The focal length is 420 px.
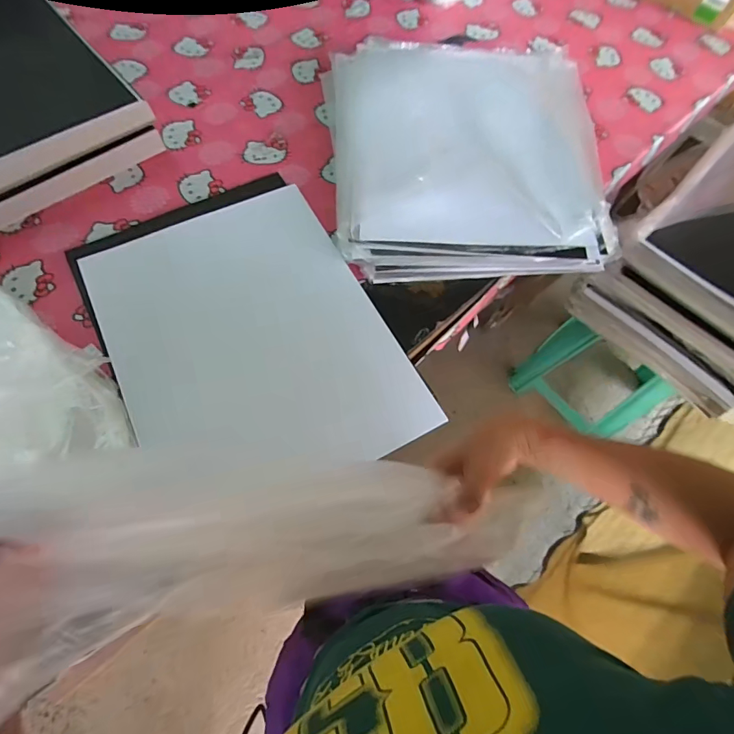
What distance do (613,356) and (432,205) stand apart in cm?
134.9

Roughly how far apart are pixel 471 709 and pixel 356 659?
5.43 inches

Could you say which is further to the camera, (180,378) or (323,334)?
(323,334)

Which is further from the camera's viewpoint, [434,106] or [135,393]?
[434,106]

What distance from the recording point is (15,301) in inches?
25.49

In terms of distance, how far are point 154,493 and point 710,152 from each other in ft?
4.37

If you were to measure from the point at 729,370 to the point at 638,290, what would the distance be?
25.5cm

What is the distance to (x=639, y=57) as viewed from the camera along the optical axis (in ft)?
3.28

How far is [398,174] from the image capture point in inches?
28.14

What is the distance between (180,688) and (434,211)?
1.37m

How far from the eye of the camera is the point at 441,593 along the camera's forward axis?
46.6 centimetres

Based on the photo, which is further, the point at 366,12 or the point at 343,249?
the point at 366,12

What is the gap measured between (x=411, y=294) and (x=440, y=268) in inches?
2.55

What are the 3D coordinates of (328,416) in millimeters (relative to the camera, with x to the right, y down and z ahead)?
(-62, 79, 664)

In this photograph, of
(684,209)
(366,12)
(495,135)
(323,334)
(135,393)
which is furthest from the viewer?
(366,12)

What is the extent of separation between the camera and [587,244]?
68.3 cm

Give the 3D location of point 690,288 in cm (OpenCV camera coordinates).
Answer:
(65.0, -15.7, 83.7)

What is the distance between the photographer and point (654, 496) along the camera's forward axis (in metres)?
0.36

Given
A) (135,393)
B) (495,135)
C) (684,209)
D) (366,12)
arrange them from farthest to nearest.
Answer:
(366,12)
(684,209)
(495,135)
(135,393)

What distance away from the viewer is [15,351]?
0.54 metres

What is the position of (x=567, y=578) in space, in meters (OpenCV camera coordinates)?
(0.496, 0.524, 1.033)

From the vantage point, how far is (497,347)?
5.404ft

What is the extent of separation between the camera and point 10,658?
0.698ft
